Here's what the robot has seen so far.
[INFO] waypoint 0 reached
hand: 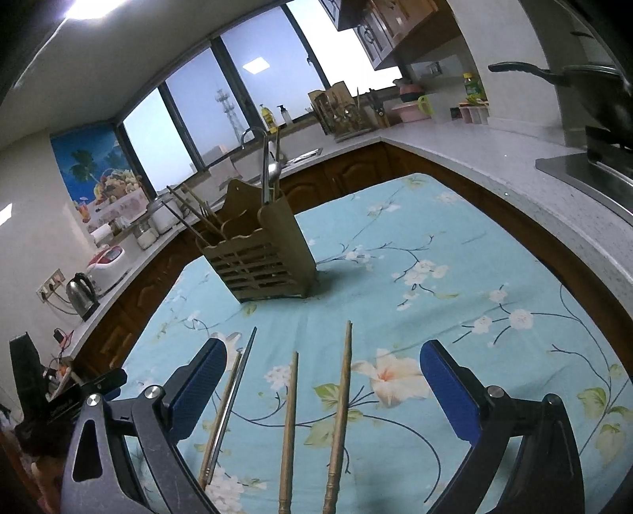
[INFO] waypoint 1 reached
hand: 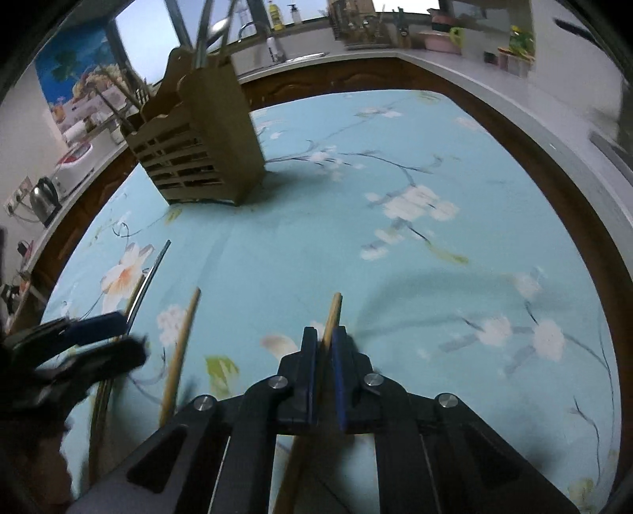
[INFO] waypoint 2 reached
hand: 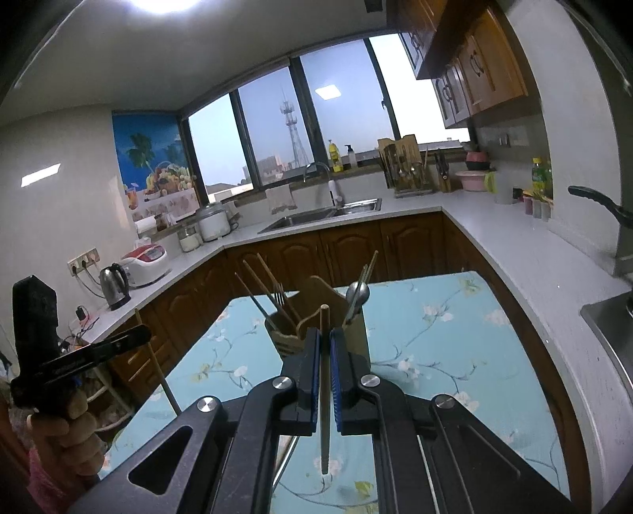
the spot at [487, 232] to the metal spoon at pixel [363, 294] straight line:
0.64 m
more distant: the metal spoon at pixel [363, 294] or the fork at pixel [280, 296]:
The fork
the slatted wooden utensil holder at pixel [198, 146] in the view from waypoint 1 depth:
0.18 m
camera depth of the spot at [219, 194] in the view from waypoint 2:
2.26 m
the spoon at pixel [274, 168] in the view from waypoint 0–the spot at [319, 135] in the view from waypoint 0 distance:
1.57 m
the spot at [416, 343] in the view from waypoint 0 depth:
0.21 m
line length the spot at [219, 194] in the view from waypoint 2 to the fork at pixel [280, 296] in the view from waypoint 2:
2.23 m
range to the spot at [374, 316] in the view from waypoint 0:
0.26 m
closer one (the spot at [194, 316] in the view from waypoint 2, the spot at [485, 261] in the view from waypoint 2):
The spot at [485, 261] in the view from waypoint 2
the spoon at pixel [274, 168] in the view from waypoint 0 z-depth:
0.29 m
